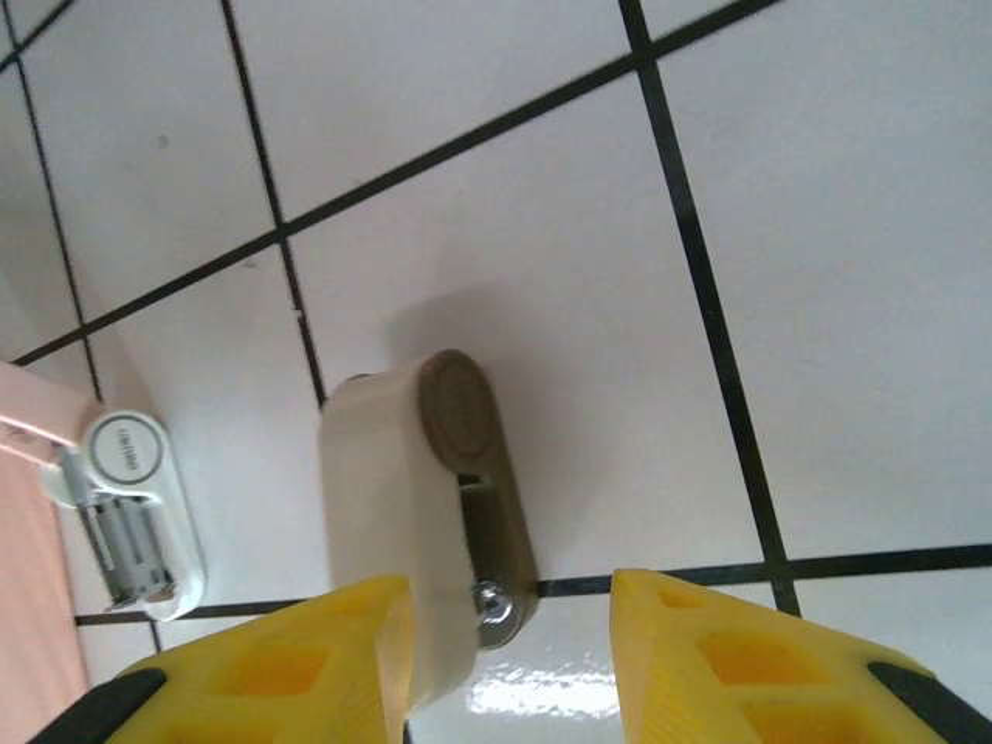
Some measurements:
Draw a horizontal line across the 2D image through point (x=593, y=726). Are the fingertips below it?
No.
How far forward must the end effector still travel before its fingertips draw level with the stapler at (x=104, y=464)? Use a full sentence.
Along the gripper's pointing direction, the stapler at (x=104, y=464) lies ahead of the fingertips by 7.7 centimeters.
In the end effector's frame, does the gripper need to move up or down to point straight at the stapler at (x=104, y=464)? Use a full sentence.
In the tool frame, the vertical direction toward the stapler at (x=104, y=464) is down.
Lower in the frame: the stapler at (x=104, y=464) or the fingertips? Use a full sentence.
The fingertips are lower in the frame.
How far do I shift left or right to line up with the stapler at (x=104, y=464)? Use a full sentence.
In the left-right direction, the stapler at (x=104, y=464) is displaced from the claw by 11.5 centimeters left.
